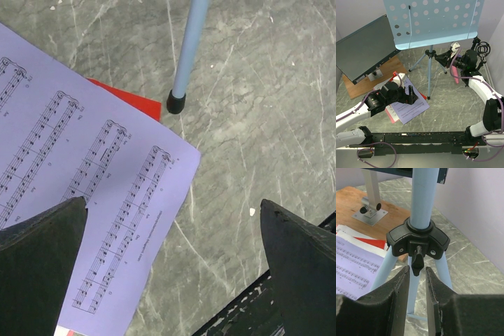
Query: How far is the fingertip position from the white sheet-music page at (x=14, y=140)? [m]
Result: approximately 0.188 m
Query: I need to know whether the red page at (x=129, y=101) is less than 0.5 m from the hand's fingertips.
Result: yes
